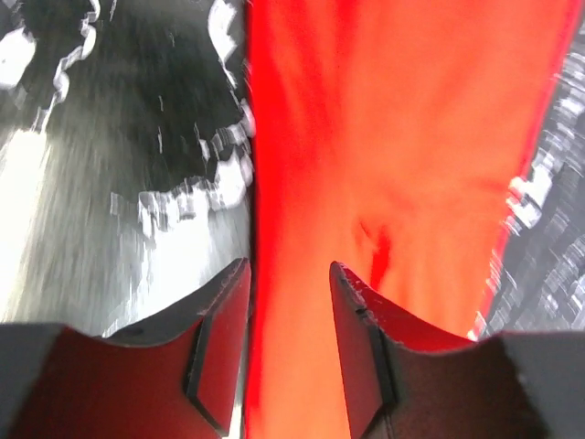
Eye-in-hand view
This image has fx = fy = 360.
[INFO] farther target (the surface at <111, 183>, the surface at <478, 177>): surface at <478, 177>
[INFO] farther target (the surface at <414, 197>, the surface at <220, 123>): surface at <414, 197>
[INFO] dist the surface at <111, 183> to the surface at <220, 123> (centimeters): 6
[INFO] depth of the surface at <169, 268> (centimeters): 21
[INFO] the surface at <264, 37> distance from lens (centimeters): 19
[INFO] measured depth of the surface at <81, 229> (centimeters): 18
